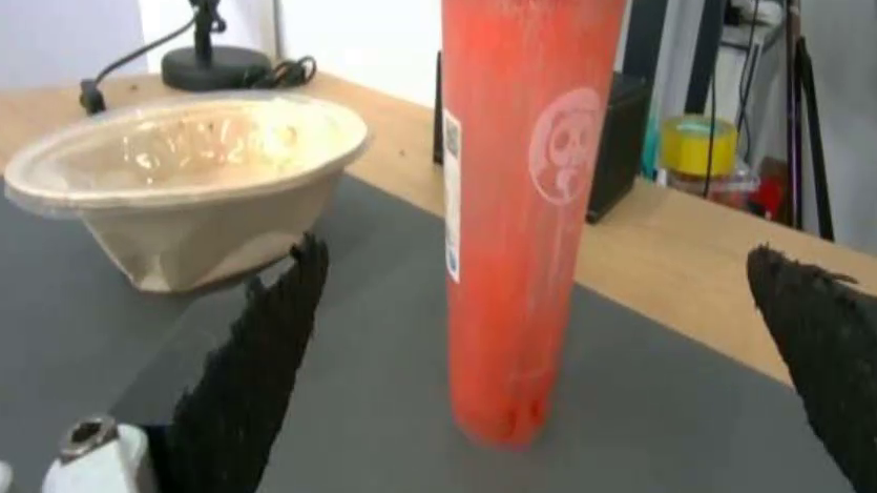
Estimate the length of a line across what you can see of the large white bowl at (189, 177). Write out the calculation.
Physical size ~ 12.8 cm
Edge pixels: (174, 100), (211, 281)
Size in pixels = sqrt((211 - 174)**2 + (281 - 100)**2) = 185 px
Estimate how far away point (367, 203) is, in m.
0.486
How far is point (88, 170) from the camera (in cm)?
33.7
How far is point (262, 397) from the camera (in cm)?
9.7
